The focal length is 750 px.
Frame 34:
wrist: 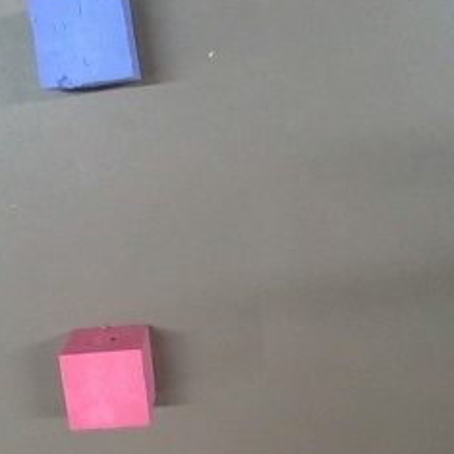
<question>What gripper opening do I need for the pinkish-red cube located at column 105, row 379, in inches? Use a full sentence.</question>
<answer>The pinkish-red cube located at column 105, row 379 is approximately 2.7 in in width.</answer>
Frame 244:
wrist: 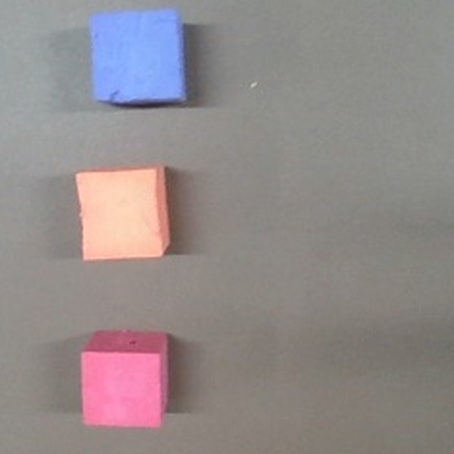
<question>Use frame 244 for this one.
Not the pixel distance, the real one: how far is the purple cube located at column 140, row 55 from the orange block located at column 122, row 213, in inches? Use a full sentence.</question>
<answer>The actual distance between the purple cube located at column 140, row 55 and the orange block located at column 122, row 213 is close to 4.3 in.</answer>
